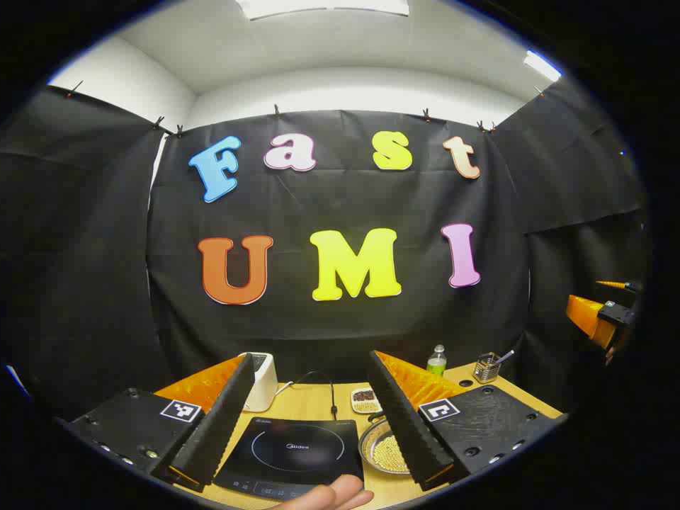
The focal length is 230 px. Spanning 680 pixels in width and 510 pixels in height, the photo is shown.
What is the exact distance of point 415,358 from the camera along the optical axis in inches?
31.17

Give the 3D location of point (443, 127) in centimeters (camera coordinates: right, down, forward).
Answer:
(58.9, -78.2, 95.8)

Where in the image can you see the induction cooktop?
(293, 452)

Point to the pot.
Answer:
(385,450)

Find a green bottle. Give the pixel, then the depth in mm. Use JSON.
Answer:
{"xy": [436, 360], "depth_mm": 560}

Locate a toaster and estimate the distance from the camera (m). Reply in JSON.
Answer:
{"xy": [261, 379], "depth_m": 0.495}

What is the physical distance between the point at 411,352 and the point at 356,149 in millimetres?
985

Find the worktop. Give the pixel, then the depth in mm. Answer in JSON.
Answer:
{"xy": [311, 401], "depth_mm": 586}

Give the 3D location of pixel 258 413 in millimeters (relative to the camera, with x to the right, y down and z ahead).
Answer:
(-221, 528, 475)

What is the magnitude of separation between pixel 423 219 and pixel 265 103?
1091 millimetres

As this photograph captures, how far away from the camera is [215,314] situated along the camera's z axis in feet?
2.479

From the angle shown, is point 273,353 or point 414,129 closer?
point 273,353

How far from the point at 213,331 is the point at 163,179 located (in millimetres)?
813

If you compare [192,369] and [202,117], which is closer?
[192,369]

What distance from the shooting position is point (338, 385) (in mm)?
697

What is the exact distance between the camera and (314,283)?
32.50 inches

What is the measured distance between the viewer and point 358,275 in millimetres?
842

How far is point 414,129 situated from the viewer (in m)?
0.940

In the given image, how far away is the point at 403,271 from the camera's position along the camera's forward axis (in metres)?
0.862

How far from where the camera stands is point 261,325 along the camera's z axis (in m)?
0.785

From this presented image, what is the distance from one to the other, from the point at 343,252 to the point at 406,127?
2.591ft
